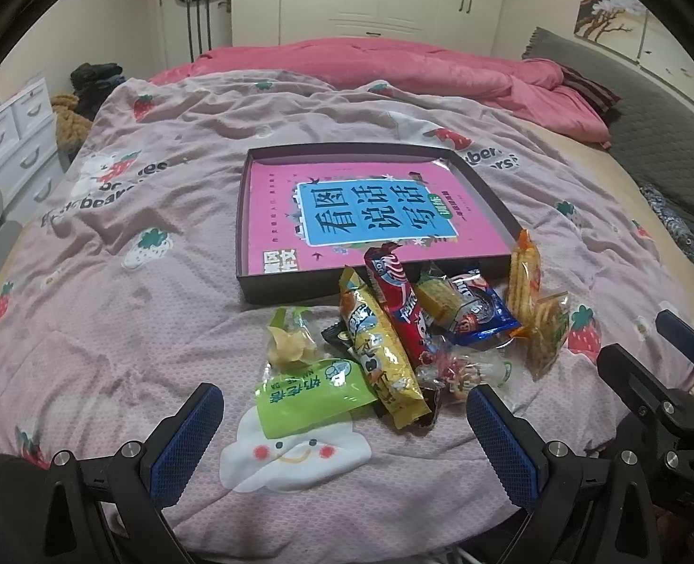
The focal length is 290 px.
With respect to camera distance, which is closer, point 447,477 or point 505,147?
point 447,477

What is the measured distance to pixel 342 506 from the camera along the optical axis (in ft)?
0.483

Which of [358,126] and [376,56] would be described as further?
[376,56]

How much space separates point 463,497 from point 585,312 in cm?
22.6

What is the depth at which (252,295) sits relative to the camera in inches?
8.86

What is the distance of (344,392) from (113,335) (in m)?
0.206

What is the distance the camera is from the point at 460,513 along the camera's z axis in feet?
0.471

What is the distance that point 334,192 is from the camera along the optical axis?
339 millimetres

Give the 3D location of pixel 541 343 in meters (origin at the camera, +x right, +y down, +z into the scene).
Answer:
(0.162, 0.048, 0.200)

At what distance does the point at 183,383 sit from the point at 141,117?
0.616 m

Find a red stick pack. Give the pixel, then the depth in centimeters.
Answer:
[398,305], 20.3 centimeters

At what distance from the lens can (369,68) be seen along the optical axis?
0.619 metres

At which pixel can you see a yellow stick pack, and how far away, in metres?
[381,352], 0.181 metres

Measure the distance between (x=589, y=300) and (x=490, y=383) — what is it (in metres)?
0.198

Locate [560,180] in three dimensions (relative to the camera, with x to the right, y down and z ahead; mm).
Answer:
(409, -204, 428)

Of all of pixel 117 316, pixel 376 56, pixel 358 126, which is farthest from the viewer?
pixel 376 56

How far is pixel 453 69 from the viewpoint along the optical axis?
2.309ft

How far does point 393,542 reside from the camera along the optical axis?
13.2 centimetres

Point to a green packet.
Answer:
(301, 395)

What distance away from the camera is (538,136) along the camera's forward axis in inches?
20.31
